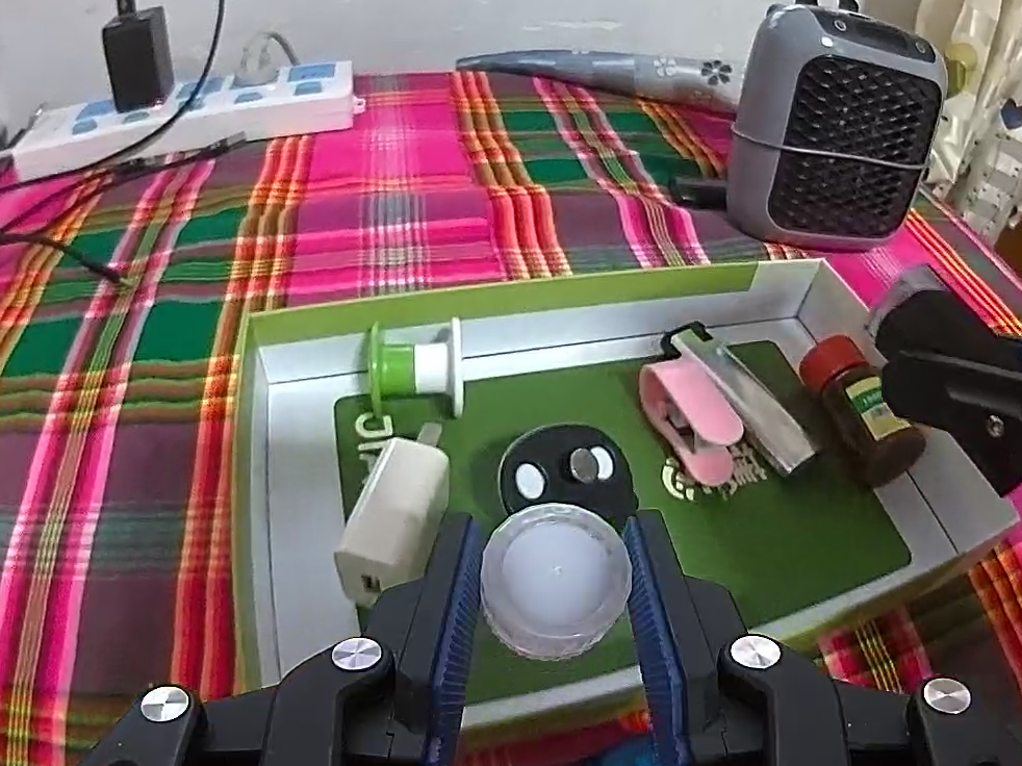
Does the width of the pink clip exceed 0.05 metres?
no
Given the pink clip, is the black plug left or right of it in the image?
left
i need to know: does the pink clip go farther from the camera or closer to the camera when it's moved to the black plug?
farther
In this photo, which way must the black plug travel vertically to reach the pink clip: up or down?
down
